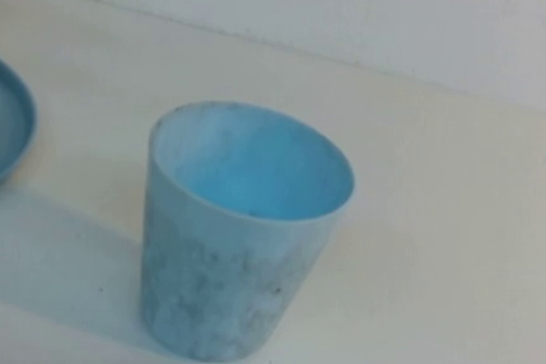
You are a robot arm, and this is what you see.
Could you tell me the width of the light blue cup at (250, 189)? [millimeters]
68 mm, roughly.
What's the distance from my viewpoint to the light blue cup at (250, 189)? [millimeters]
Estimated at 331 mm.
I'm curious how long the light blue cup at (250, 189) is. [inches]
I'd guess 4.1 in.
